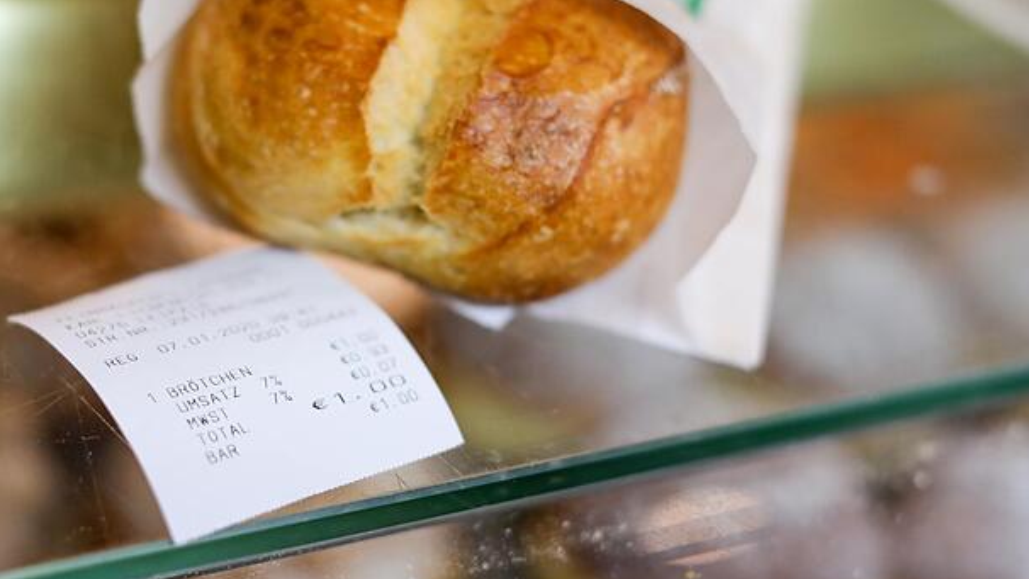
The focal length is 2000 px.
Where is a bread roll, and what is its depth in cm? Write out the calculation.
Position in the image: (433, 109)
Edges: (179, 63), (678, 160)
Span in pixels = sqrt((678 - 179)^2 + (160 - 63)^2) = 508 px
Actual span: about 9.9 cm
Distance from the camera = focal length * actual span / span in pixels = 2000 * 9.9 / 508 = 39.0 cm
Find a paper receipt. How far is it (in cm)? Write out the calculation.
Position in the image: (248, 384)
Edges: (11, 320), (455, 425)
Span in pixels = sqrt((455 - 11)^2 + (425 - 320)^2) = 456 px
Actual span: about 8.1 cm
Distance from the camera = focal length * actual span / span in pixels = 2000 * 8.1 / 456 = 35.5 cm
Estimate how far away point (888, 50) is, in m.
0.52
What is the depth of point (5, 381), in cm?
36.0
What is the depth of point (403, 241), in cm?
39.5
